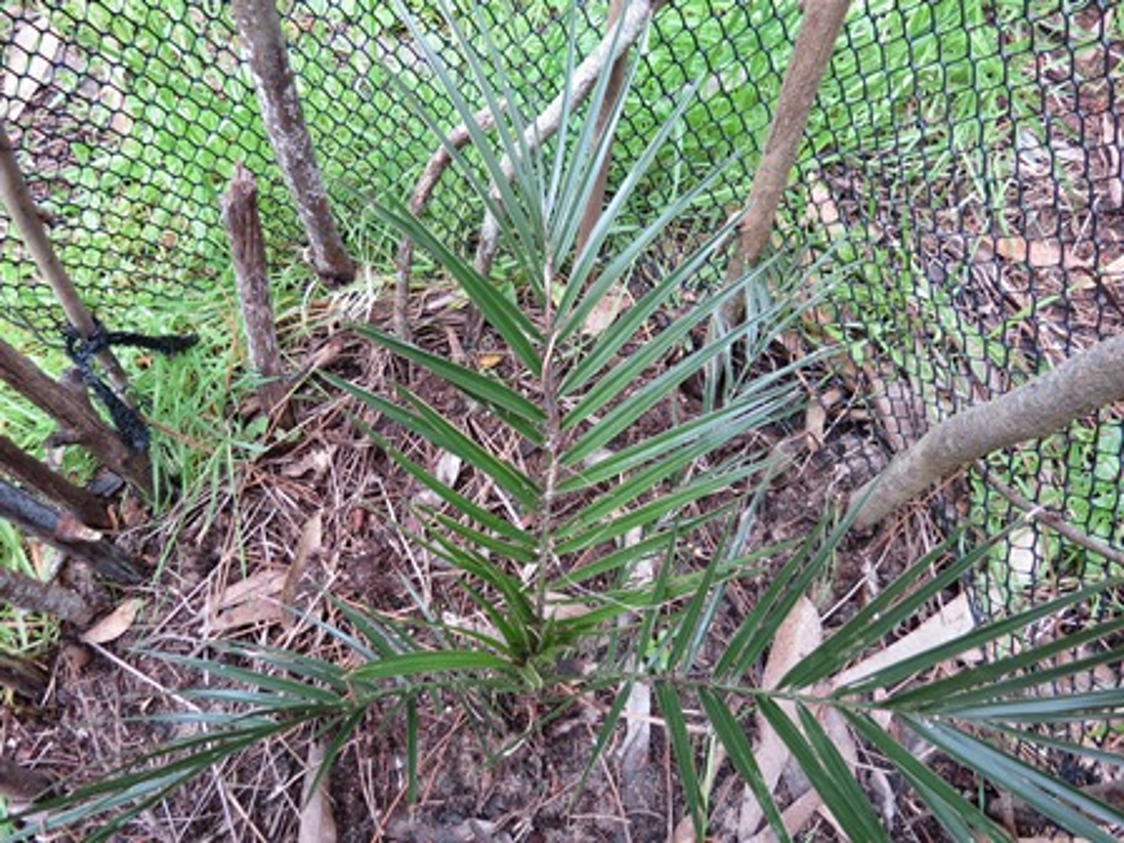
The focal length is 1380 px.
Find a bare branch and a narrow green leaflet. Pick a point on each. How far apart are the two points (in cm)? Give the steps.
Bare branch: at (422, 204), depth ≈ 149.9 cm
Narrow green leaflet: at (465, 380), depth ≈ 110.2 cm
Gap across the image ≈ 21.5 cm
Depth gap = 149.9 - 110.2 = 39.7 cm
Distance = √(gap across the image² + depth gap²) = √(21.5² + 39.7²) = 45.1 cm
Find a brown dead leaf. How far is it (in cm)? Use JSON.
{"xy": [917, 641], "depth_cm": 144.6}
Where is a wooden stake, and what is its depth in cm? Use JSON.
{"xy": [254, 292], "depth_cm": 142.2}
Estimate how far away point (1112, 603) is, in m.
1.42
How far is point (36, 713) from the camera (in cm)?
145.0
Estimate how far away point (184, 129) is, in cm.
167.6
